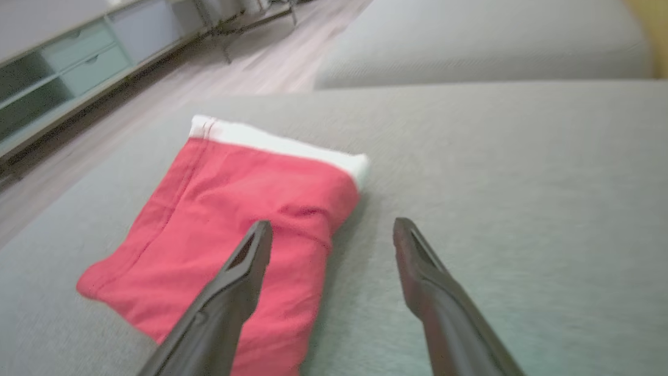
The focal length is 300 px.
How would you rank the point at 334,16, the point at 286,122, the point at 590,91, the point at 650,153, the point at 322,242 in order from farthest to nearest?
the point at 334,16 > the point at 286,122 > the point at 590,91 > the point at 650,153 > the point at 322,242

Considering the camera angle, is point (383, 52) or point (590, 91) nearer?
point (590, 91)

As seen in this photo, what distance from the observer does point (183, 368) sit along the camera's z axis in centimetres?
5.6

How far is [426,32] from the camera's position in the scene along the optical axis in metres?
0.549

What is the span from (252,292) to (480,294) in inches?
5.12

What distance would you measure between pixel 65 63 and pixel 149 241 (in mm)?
2188

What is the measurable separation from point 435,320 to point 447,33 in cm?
57.1

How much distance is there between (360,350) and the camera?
156 millimetres

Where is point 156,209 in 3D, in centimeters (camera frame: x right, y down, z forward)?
(-12.5, 1.6, 20.9)

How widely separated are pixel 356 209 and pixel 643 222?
0.169 meters

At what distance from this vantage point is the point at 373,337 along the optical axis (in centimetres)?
15.9

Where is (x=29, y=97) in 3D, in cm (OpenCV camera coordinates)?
(-168.0, -50.5, 158.9)

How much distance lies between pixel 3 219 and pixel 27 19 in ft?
4.241

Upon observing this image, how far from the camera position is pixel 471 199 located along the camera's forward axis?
206 millimetres

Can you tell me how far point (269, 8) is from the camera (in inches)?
125.04

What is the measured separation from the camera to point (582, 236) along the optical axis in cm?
16.8

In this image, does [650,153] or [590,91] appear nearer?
[650,153]

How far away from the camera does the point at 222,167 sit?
217 mm

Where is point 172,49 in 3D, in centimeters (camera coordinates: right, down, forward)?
(-121.4, -104.2, 227.6)

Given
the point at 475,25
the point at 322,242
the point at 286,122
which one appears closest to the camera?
the point at 322,242

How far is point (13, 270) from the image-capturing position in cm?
31.1

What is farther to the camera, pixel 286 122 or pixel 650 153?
pixel 286 122

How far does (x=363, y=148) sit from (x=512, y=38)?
368 mm
